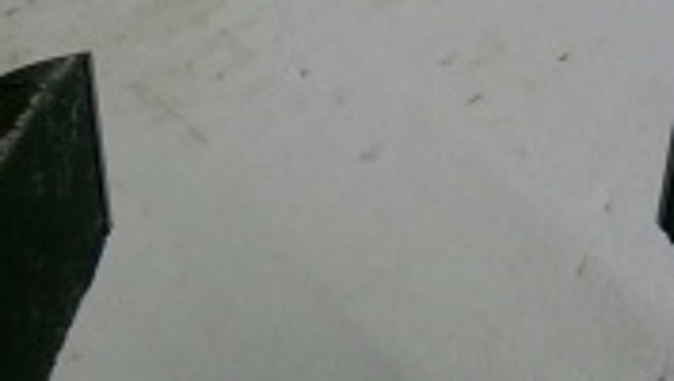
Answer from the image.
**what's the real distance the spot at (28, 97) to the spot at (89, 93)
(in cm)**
Straight line: 1.9 centimeters.

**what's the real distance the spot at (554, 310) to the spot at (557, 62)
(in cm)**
Straight line: 7.4 centimeters.

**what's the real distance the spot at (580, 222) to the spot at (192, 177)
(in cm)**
Straight line: 9.0 centimeters.

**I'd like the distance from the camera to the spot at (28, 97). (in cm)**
I'd estimate 9.5 centimeters.

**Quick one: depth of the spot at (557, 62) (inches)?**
The camera is 8.6 inches from the spot at (557, 62).

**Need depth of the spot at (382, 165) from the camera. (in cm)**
Approximately 19.8 centimeters.

